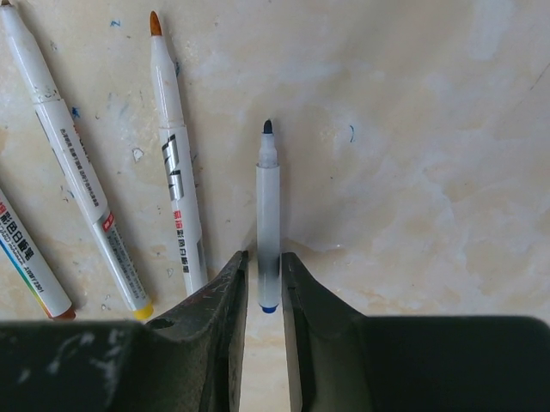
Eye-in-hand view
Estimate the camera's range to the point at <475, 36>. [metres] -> 0.113
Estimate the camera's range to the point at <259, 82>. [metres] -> 0.119
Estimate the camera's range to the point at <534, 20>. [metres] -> 0.112
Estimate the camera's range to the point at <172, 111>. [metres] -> 0.116
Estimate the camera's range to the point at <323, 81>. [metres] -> 0.119
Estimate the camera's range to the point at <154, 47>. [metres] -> 0.109
